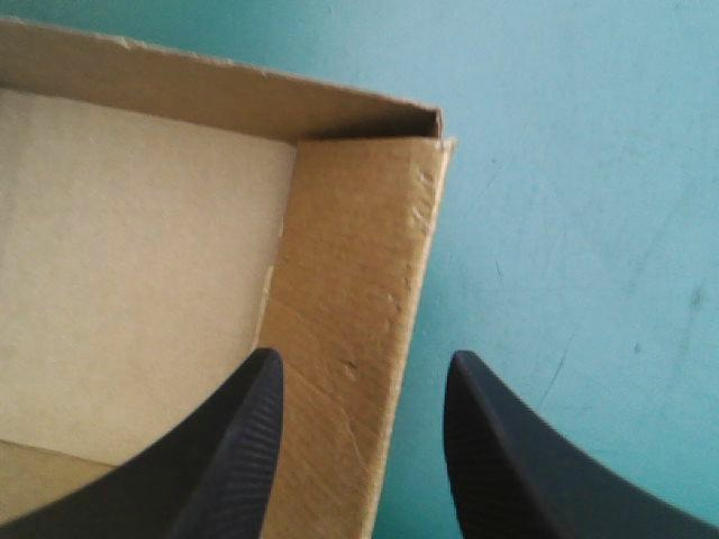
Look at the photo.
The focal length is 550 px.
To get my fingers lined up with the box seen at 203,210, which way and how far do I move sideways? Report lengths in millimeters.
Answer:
left: 78 mm
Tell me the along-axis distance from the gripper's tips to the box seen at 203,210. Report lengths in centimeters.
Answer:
around 15.8 cm
